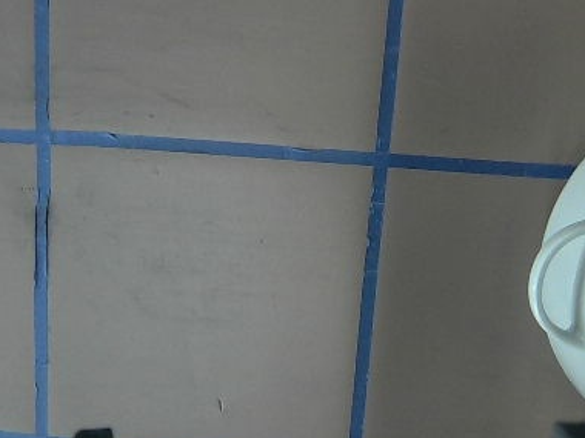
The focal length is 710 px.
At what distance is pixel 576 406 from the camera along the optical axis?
52.5cm

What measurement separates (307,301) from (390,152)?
12.3cm

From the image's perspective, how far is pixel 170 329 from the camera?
1.737 ft

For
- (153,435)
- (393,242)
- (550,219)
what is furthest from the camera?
(153,435)

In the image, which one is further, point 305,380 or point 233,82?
point 305,380

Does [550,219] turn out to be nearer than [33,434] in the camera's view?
Yes

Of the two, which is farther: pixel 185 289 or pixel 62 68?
pixel 185 289

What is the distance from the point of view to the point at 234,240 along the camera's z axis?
0.511m

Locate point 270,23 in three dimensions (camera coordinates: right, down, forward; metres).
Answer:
(-0.015, -0.132, 0.475)

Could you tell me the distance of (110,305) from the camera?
52.8cm

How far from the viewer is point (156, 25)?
0.479 metres

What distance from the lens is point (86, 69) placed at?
0.489m

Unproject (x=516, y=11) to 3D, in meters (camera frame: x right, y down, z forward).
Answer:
(0.147, -0.137, 0.465)

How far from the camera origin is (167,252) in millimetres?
516

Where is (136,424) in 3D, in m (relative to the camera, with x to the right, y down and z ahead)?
(-0.119, 0.157, 0.549)

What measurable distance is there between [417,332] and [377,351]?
32mm

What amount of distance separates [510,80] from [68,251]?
33.4 cm

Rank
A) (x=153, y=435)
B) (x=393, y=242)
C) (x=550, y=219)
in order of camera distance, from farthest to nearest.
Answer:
(x=153, y=435)
(x=393, y=242)
(x=550, y=219)

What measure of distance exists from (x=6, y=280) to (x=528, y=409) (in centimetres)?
39.5

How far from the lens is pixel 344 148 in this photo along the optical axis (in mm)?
492

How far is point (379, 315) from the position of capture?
518mm

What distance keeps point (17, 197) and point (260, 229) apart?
0.586 ft

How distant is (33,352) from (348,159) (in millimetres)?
279
